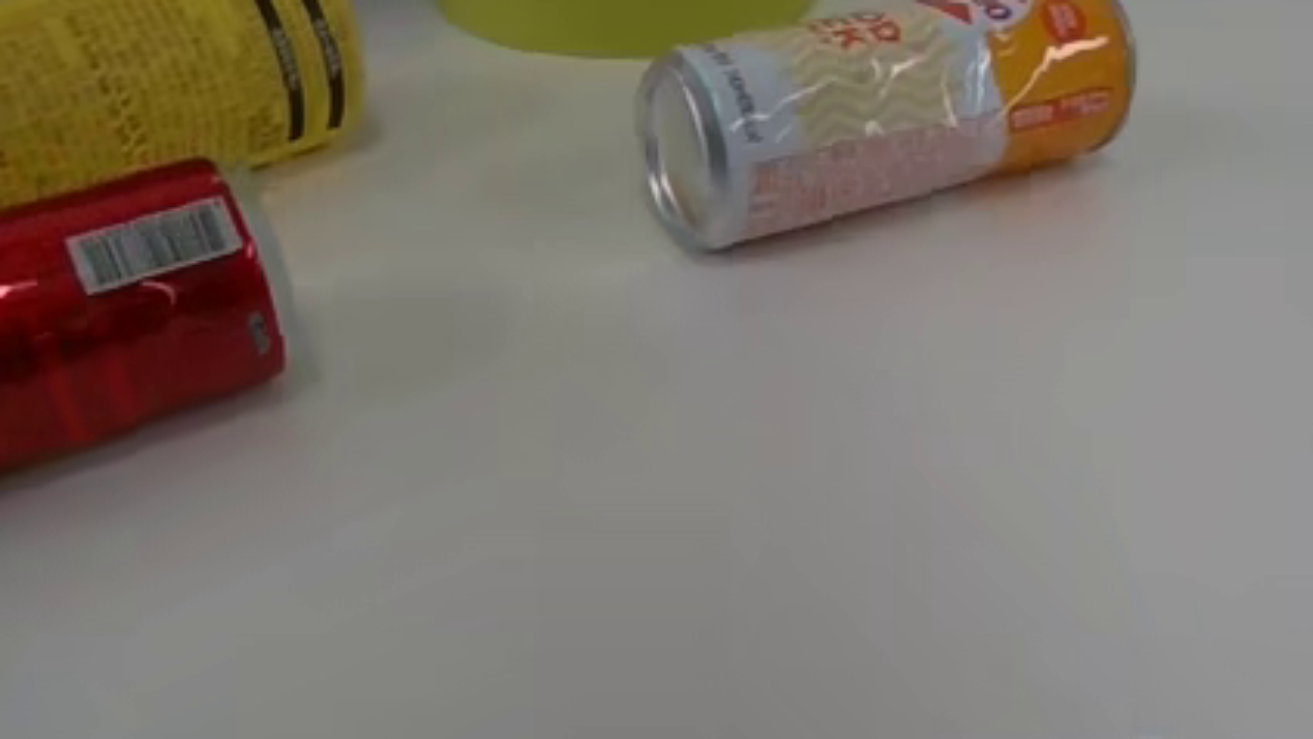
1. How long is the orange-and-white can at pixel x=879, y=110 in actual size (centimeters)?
Estimated 13.9 centimeters.
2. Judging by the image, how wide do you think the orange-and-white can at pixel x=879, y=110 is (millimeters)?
roughly 52 millimeters
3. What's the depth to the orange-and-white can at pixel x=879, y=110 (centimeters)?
Maybe 31.2 centimeters.
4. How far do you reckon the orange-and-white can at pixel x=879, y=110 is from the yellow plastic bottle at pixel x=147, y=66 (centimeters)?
I'd say 19.3 centimeters.
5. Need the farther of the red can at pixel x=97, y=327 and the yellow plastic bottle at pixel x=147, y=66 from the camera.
The yellow plastic bottle lies farther out.
